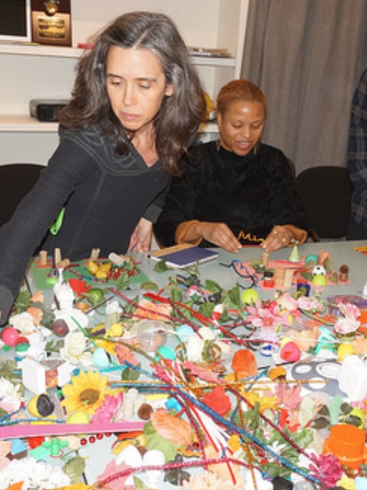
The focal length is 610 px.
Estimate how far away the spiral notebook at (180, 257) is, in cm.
206.8
